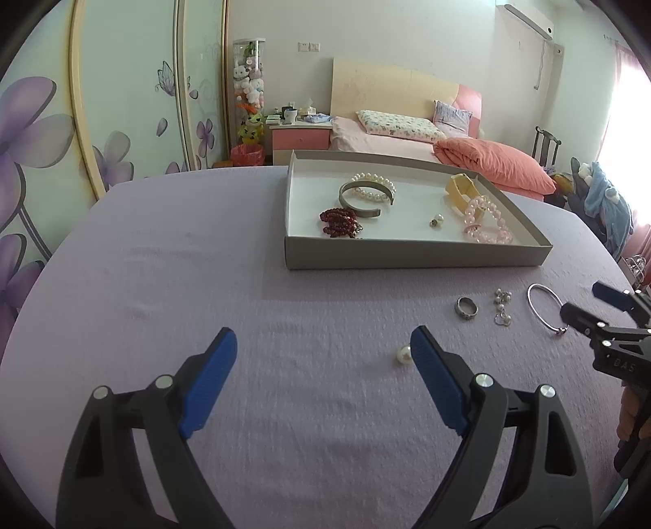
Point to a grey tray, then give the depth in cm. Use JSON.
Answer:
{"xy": [415, 256], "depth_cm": 20.8}

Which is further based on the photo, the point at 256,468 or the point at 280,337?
the point at 280,337

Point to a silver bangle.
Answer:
(545, 307)

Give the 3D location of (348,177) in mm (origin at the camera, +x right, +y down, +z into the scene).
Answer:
(34, -126, 340)

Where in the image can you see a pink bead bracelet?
[486, 222]

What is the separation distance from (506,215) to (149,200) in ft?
1.747

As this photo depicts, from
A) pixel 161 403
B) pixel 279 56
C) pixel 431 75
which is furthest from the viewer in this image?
pixel 431 75

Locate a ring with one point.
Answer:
(466, 307)

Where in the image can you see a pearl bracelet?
[376, 197]

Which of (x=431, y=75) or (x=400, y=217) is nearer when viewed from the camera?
(x=400, y=217)

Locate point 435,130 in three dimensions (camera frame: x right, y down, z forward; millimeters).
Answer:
(875, -1063, 1615)

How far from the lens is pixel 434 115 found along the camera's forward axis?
5.892ft

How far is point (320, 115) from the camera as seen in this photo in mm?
1763

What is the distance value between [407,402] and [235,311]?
136mm

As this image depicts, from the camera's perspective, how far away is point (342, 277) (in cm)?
20.8

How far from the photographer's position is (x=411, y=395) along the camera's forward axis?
13.8cm

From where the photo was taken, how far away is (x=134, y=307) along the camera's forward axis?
16.6cm

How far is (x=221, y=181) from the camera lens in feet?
1.062

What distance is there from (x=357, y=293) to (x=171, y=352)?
0.491 feet

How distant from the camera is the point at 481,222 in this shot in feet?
0.976

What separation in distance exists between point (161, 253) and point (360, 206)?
229 millimetres

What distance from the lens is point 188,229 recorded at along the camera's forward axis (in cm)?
24.3

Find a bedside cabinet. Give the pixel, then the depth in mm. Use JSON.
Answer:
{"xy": [299, 136], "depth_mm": 1696}
